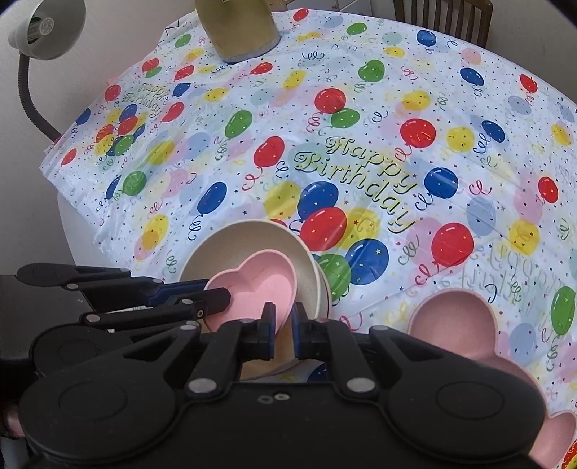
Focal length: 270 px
> Let me check the distance from the surface at (409, 306) to the surface at (415, 232).
72 mm.
> Which one is more distant from the lens: the surface at (170, 272) or the surface at (91, 229)?
The surface at (91, 229).
> Report the depth value at the surface at (431, 218).
238 mm.
